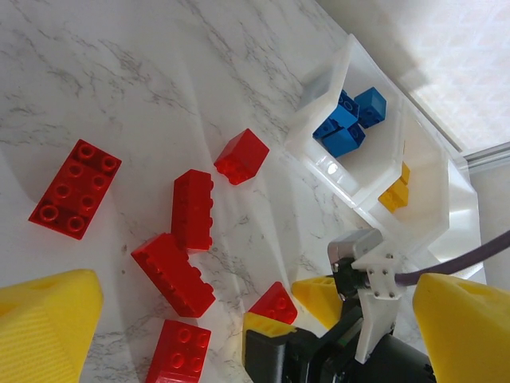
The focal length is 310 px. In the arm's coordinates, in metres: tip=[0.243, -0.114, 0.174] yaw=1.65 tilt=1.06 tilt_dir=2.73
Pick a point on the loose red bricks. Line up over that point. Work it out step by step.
Loose red bricks: pixel (190, 210)
Going straight down, the gripper lands at: (105, 296)
Gap right in the image ≈ 0.042 m
Gap up in the image ≈ 0.064 m
Image right, in the arm's axes = (cos(yaw), sin(yaw)) = (cos(1.65), sin(1.65)) = (-0.079, 0.997)
Image up, in the arm's axes = (-sin(yaw), cos(yaw)) = (-0.997, -0.079)
Move = gap right × image right + gap up × image up = 0.042 × (-0.079, 0.997) + 0.064 × (-0.997, -0.079) = (-0.067, 0.037) m
New position = tip + move = (0.243, -0.114) + (-0.067, 0.037) = (0.176, -0.077) m
Distance to move = √((-0.067)² + 0.037²) = 0.077 m
Lined up before the move (within 0.02 m)? 0.077 ≥ 0.02, so no
